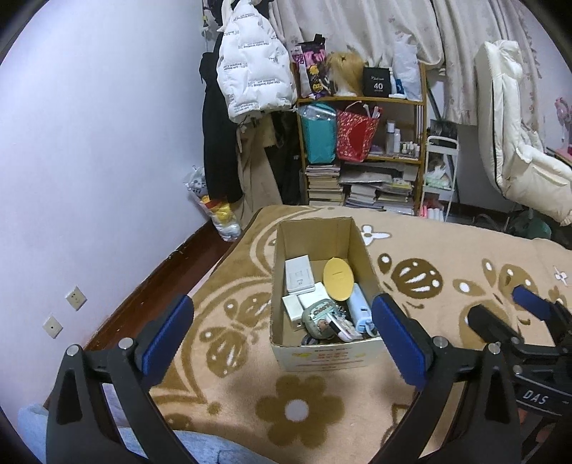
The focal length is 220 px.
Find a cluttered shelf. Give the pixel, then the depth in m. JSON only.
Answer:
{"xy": [361, 150], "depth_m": 0.990}

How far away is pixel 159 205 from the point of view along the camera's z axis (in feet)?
3.351

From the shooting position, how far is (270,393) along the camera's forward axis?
10.02 inches

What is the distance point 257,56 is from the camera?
2.277 feet

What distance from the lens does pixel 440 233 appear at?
48.5 centimetres

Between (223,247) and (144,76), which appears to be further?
(223,247)

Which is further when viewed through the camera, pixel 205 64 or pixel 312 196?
pixel 312 196

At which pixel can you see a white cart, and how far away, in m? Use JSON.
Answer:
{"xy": [438, 178], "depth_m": 0.963}

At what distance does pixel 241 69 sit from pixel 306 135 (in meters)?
0.487

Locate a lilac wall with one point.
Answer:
(89,161)

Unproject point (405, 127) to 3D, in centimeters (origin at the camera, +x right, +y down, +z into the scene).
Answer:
(72.8, -63.3, 105.3)

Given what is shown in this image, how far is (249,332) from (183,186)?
3.396 ft

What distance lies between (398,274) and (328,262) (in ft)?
0.496

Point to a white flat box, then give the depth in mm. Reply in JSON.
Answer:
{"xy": [299, 274], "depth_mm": 396}

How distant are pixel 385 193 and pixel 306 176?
1.563 feet

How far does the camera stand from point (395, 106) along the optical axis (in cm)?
100.9

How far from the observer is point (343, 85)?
926 mm

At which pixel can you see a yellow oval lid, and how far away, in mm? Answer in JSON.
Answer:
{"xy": [339, 277], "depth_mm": 376}

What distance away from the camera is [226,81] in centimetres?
71.4

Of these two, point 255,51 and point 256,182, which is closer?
point 255,51

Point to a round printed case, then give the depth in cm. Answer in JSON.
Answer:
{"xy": [320, 321], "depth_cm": 29.3}

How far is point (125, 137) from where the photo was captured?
2.490 ft

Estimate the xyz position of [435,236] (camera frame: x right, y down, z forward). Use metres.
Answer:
(0.395, 0.008, 0.475)
